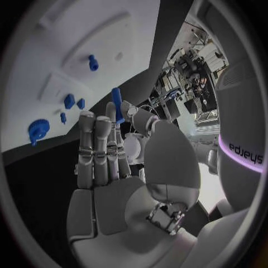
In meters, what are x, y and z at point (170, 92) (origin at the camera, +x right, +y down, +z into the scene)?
(0.650, -0.562, 1.120)

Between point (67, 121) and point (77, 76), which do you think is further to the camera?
point (67, 121)

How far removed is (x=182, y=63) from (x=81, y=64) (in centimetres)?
267.5

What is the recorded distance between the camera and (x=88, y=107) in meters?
0.208

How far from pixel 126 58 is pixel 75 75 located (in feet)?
0.335

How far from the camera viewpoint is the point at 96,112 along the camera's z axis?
283 millimetres

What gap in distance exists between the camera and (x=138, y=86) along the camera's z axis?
0.297 meters

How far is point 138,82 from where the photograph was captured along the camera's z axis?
0.876ft

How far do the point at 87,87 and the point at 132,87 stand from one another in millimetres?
183

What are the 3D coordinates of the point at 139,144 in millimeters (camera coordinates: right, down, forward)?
(28, 33, 291)

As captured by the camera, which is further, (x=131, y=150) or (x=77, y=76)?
(x=131, y=150)

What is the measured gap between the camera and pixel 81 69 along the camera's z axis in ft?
0.293

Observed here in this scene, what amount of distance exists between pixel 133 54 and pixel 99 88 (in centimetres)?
10.7

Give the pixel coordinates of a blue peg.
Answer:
[116,97]

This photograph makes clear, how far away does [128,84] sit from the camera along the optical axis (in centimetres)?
23.9

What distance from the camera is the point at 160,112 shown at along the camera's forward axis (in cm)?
121.5

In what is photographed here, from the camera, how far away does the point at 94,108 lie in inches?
9.84

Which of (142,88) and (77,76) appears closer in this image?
(77,76)
